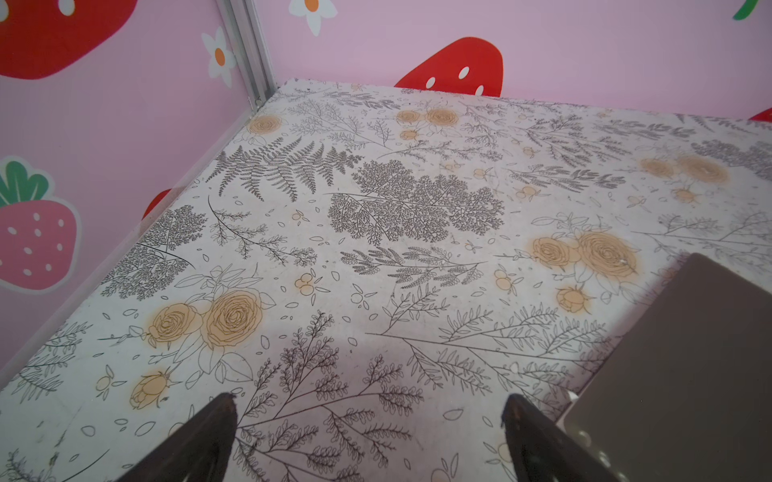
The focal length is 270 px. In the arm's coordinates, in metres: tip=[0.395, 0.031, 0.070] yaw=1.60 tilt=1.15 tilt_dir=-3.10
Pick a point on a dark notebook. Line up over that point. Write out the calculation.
Dark notebook: pixel (688, 358)
Where the gripper would land: (379, 431)
Offset right in the image ≈ 0.172 m
Offset up in the image ≈ 0.029 m
Image right, in the arm's axes = (cos(yaw), sin(yaw)) = (cos(1.60), sin(1.60)) = (-0.029, 1.000)
Image up, in the arm's axes = (-sin(yaw), cos(yaw)) = (-1.000, -0.029)
Move = offset right · image right + offset up · image up = 0.172 · (-0.029, 1.000) + 0.029 · (-1.000, -0.029) = (-0.034, 0.171) m
Target = tip + move = (0.395, 0.031) + (-0.034, 0.171) = (0.361, 0.202) m
Distance to move = √((-0.034)² + 0.171²) = 0.174 m
Lined up before the move (within 0.02 m)? 0.174 ≥ 0.02, so no
